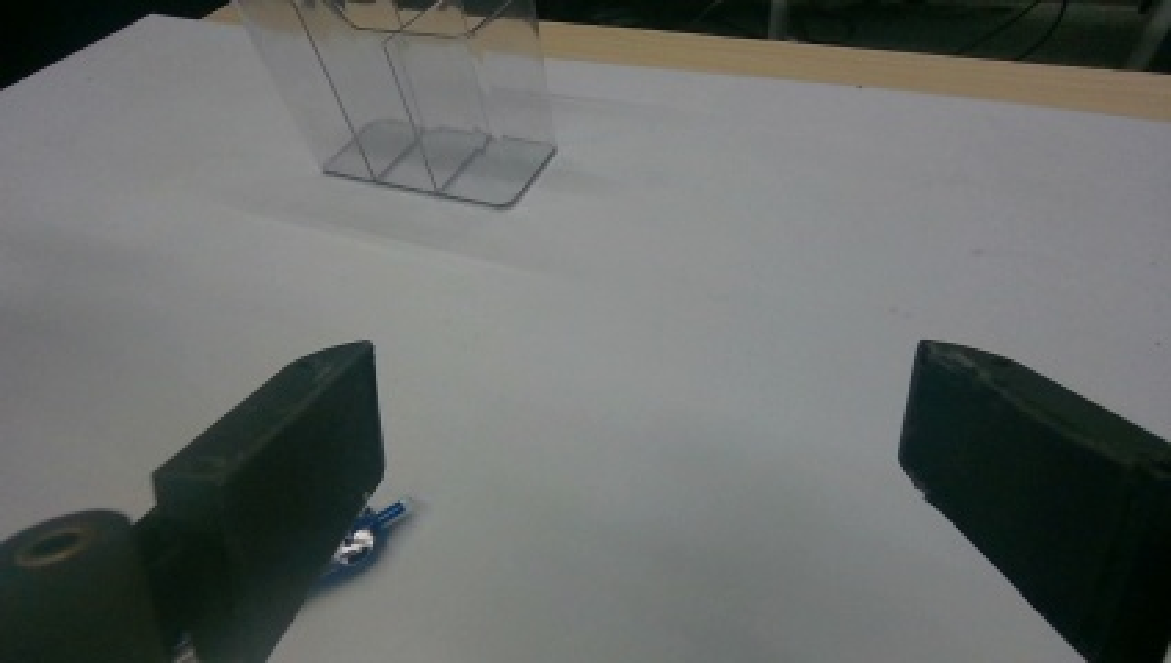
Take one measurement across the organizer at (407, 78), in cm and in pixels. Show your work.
Real size ≈ 13.3 cm
Edges: (288, 103), (548, 103)
Apparent size = 548 − 288 = 260 px
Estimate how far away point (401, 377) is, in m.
0.238
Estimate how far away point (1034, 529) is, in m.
0.066
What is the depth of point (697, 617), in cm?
17.0
